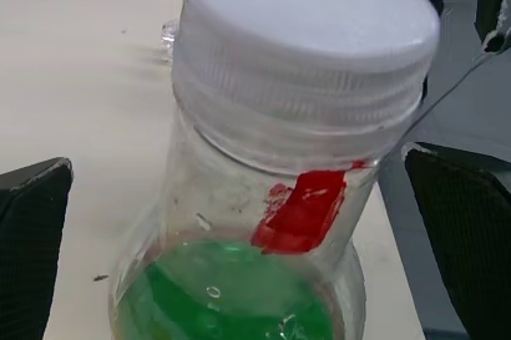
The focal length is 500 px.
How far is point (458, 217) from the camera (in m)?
0.081
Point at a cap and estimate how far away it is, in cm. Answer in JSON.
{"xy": [305, 47], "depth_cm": 6.1}
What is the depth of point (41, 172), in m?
0.085
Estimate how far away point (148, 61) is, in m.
0.430
